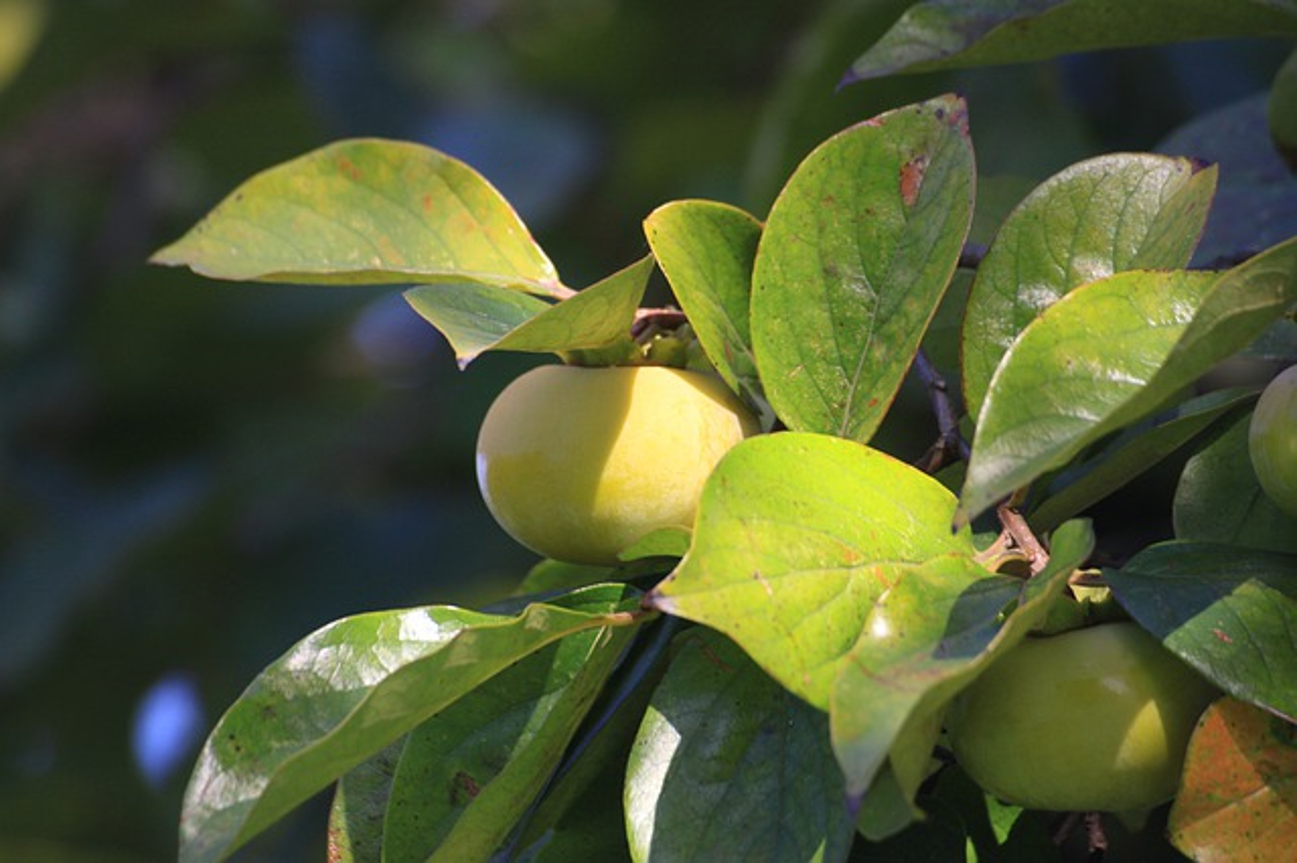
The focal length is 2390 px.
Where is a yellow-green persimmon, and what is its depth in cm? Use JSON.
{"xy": [602, 454], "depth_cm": 56.7}
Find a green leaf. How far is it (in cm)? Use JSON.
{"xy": [367, 225], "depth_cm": 60.9}
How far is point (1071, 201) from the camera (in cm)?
57.0
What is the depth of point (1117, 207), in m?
0.566
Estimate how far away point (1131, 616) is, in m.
0.524
